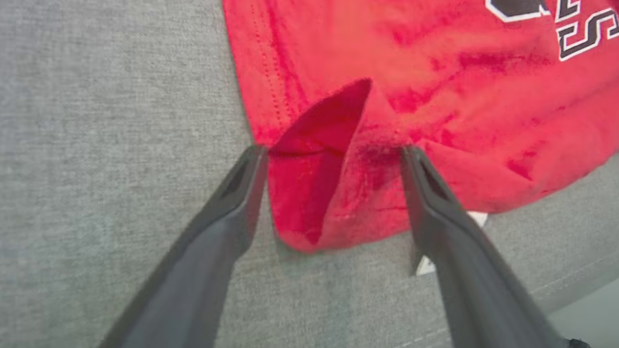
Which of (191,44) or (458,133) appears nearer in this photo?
(191,44)

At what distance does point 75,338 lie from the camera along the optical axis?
0.10m

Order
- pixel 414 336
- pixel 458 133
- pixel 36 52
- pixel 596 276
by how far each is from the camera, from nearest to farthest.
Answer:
1. pixel 36 52
2. pixel 414 336
3. pixel 458 133
4. pixel 596 276

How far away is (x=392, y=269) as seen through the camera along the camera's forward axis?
138mm

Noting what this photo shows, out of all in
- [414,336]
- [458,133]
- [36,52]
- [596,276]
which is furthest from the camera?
[596,276]

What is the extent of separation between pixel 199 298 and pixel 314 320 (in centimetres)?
6.6

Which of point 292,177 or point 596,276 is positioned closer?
point 292,177

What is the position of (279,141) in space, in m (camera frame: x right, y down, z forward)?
(-0.011, -0.012, 0.129)

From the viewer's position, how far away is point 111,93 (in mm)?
114

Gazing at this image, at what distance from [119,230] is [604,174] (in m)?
0.28

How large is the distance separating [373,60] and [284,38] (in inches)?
1.68

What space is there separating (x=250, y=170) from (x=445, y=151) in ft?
0.28

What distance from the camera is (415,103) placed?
0.15m

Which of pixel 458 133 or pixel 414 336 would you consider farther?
pixel 458 133

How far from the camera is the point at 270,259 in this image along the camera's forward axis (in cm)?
12.2

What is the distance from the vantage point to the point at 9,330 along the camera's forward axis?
0.09 meters

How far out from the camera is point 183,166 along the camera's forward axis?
0.12m

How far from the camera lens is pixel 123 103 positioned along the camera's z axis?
115 mm

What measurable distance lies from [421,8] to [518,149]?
0.09m

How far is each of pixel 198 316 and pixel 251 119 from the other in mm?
78

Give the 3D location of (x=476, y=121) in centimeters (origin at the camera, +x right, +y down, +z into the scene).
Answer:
(8.5, -2.6, 16.6)

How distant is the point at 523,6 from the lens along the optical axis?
0.17 m

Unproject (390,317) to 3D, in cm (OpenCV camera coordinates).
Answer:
(3.1, 5.5, 13.3)
